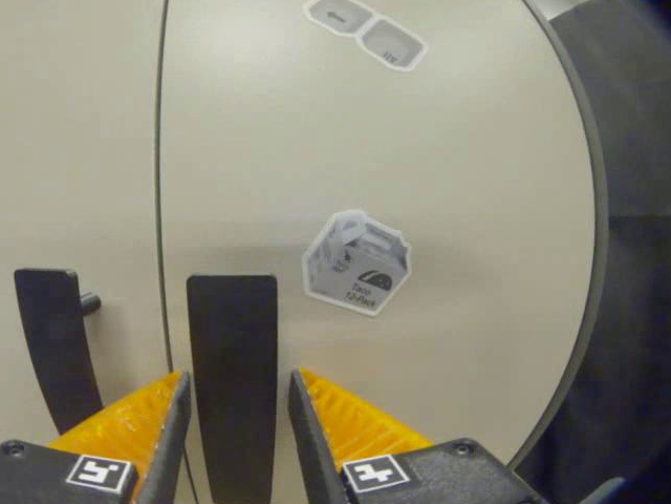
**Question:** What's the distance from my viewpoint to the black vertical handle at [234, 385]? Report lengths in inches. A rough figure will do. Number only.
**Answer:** 5

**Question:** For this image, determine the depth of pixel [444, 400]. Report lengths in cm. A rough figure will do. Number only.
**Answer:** 17

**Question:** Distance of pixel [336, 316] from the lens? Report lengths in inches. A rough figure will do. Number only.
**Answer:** 6

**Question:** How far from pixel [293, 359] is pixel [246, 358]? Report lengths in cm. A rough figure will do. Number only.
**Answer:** 3

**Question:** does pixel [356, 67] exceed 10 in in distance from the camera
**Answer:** no

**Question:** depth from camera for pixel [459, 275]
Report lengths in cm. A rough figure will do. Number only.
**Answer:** 16

